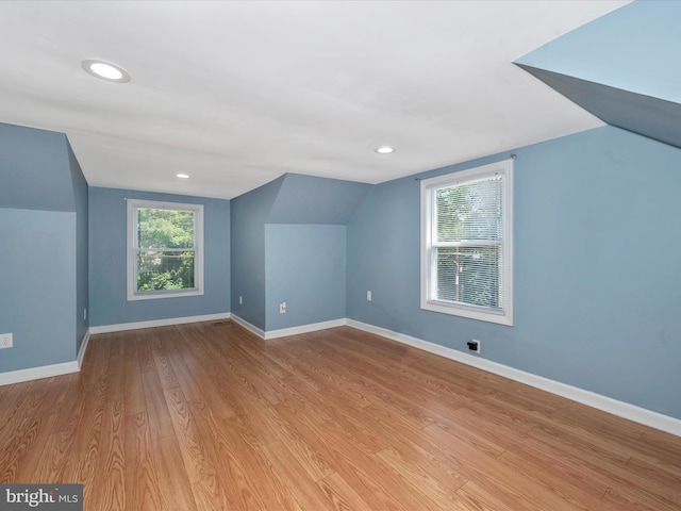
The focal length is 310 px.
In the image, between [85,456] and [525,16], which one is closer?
[525,16]

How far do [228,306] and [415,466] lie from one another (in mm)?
4466

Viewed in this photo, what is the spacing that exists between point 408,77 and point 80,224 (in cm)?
378

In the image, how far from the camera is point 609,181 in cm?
232

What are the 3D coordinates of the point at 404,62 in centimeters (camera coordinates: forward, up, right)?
(150, 94, 31)

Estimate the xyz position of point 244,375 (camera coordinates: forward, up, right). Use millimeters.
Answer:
(3029, -1176, -946)

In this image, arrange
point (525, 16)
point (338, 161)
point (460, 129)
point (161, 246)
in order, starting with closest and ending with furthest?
point (525, 16)
point (460, 129)
point (338, 161)
point (161, 246)

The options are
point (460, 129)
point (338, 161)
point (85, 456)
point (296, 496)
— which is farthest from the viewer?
point (338, 161)

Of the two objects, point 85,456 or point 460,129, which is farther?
point 460,129

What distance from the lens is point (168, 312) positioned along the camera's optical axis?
495cm

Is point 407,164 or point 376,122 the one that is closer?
point 376,122

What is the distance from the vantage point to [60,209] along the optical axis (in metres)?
3.02

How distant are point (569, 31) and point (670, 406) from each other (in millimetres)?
2440

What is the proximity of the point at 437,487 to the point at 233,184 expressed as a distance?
13.1ft

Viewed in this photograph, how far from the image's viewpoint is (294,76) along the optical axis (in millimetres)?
1618

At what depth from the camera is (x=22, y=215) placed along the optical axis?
2.89 m

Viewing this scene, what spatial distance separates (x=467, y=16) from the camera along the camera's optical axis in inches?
47.2

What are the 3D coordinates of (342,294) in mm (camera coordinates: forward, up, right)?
(5000, -630, 26)

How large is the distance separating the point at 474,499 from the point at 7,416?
125 inches

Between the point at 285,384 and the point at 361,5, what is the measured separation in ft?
9.02

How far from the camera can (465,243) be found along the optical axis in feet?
10.8

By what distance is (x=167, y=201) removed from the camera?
4.90 m

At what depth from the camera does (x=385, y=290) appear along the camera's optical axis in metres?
4.27
